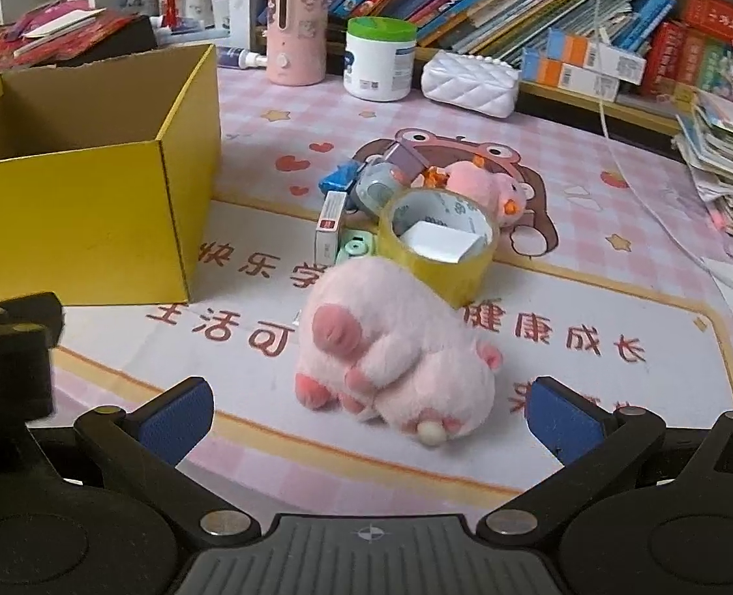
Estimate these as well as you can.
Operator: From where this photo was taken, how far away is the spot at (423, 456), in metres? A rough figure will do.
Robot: 0.25
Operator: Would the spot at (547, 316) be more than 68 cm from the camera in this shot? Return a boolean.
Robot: False
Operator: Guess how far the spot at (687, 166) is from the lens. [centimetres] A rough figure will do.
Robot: 57
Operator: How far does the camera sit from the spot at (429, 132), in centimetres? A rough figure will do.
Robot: 55
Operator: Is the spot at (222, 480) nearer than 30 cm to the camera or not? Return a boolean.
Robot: True
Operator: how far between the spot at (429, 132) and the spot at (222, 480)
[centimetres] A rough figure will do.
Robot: 45
